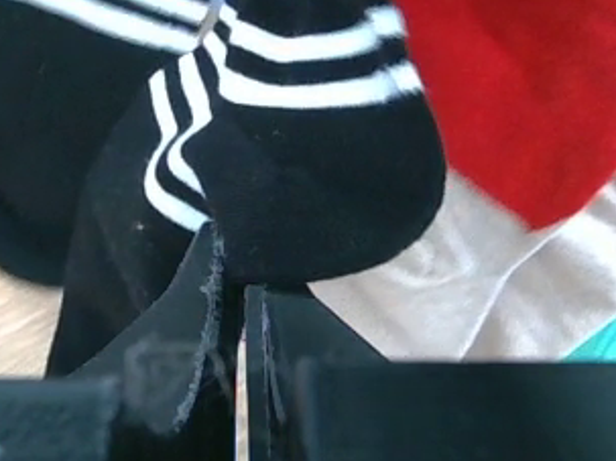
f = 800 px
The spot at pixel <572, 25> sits 0.186 metres from the camera.
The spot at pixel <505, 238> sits 0.224 metres from the camera.
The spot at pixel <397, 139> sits 0.130 metres from the camera.
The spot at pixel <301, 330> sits 0.098 metres from the camera.
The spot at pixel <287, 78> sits 0.130 metres from the camera.
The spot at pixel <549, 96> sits 0.197 metres from the camera.
